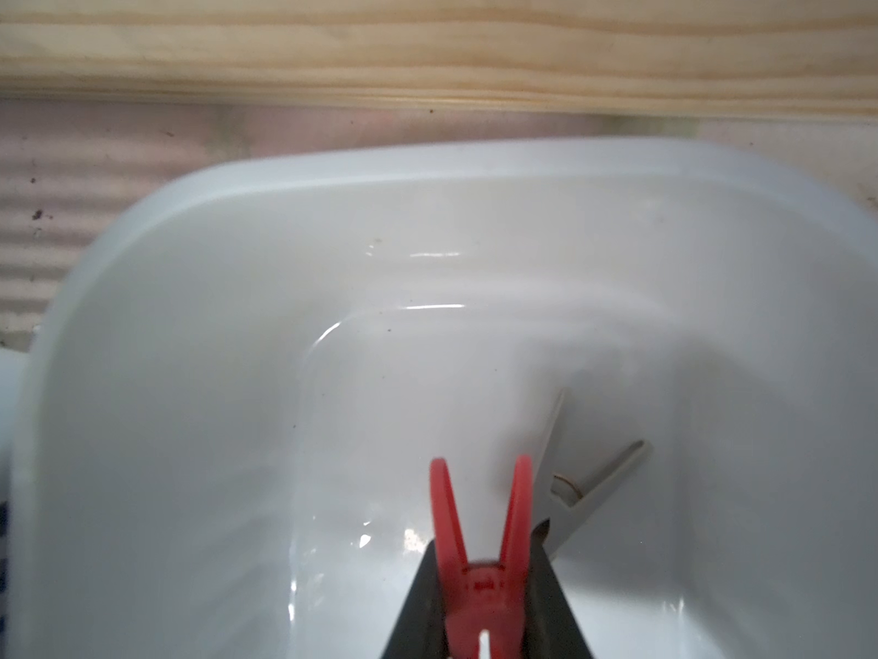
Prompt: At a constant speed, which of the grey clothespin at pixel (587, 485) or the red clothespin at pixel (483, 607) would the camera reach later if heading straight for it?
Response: the grey clothespin

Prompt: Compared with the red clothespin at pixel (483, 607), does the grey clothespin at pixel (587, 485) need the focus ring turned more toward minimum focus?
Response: no

